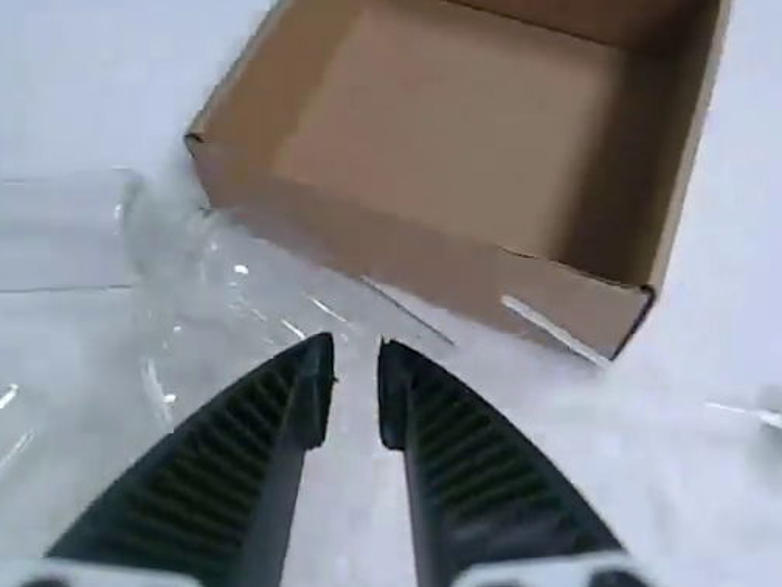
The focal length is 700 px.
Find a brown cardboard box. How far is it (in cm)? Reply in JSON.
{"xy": [467, 98], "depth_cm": 36.1}
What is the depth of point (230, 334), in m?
0.289
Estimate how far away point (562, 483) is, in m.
0.097
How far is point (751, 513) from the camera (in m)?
0.234
